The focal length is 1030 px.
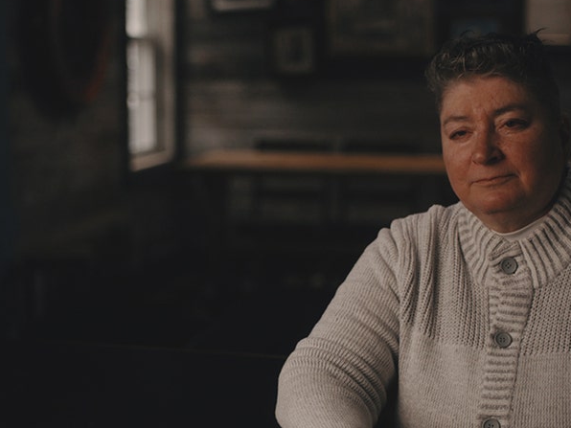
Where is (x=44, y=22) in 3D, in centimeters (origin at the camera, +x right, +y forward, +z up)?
(-120, 510, 95)

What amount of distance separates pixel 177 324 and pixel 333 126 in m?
4.28

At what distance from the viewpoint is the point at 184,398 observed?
1.81 m

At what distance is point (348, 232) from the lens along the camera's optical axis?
588cm

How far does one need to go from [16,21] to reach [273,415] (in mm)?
3735

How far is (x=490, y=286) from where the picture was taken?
5.23ft

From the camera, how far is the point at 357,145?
22.3ft

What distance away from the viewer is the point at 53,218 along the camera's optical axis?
5.46 meters

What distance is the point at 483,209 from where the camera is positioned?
158 cm

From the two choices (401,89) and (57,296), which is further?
(401,89)

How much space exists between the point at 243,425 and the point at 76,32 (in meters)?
4.27

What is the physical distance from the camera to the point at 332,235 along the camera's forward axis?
582 cm

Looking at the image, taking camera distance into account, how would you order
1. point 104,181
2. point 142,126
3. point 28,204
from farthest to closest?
point 142,126
point 104,181
point 28,204

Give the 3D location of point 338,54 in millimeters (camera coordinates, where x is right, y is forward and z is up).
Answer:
(395, 7708, 1192)

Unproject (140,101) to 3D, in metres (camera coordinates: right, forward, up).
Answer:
(-1.06, 7.46, 0.82)

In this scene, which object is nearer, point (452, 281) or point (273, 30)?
point (452, 281)

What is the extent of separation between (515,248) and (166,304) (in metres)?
4.06

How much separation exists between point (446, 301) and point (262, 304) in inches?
50.5

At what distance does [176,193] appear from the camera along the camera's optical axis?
25.6 feet

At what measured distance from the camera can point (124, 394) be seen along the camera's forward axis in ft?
6.04

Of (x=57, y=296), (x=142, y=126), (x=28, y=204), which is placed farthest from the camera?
(x=142, y=126)

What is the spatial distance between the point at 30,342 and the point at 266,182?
5.75 metres

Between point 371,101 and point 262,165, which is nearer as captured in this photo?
point 262,165
